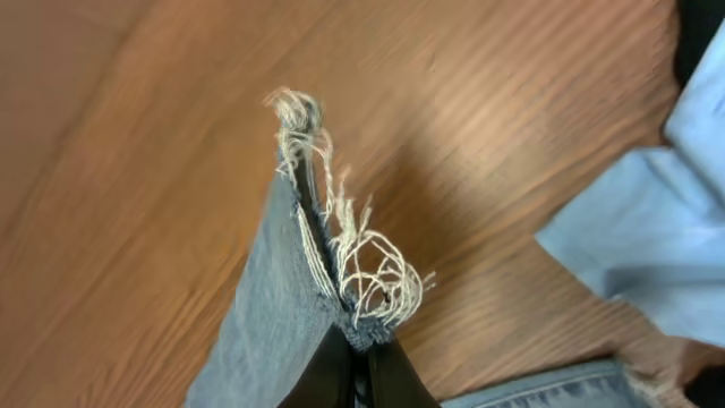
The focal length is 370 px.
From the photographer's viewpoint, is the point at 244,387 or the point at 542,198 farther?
the point at 244,387

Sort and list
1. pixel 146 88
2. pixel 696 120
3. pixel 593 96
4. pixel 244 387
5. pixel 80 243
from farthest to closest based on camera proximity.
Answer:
1. pixel 80 243
2. pixel 146 88
3. pixel 244 387
4. pixel 593 96
5. pixel 696 120

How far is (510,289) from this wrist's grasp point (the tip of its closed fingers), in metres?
0.19

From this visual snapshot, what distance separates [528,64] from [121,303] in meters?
0.47

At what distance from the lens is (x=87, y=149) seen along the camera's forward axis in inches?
16.75

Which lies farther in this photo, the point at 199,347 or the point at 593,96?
the point at 199,347

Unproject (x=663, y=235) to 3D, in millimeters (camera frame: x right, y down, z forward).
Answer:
(179, 19, 215)

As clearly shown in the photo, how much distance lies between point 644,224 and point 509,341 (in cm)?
11.3

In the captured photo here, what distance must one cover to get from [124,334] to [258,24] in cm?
37.0

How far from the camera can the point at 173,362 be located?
15.23 inches

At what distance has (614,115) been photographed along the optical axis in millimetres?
224

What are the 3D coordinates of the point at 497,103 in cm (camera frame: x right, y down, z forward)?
(9.5, -6.7, 25.0)

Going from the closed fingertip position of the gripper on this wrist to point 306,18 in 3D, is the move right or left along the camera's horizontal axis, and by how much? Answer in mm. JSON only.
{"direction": "left", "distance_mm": 44}

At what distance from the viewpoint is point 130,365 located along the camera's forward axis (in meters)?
0.41

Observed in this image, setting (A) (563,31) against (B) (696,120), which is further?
(A) (563,31)

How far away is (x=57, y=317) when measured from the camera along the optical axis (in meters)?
0.47

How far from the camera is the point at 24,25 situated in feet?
1.05

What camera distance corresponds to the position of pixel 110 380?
43.1cm

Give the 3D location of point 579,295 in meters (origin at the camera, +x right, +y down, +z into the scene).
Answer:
(0.143, 0.060, 0.236)

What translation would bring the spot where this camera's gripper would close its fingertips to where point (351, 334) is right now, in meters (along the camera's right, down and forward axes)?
(-0.001, -0.006, -0.015)

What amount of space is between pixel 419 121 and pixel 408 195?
0.06m

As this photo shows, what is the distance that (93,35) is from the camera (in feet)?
1.19

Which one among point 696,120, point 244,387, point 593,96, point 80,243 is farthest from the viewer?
point 80,243

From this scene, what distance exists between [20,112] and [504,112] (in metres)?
0.47

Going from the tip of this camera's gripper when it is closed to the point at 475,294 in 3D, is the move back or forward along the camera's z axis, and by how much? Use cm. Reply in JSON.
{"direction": "forward", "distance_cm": 16.7}

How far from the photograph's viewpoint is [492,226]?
25.5 centimetres

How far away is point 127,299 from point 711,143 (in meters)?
0.52
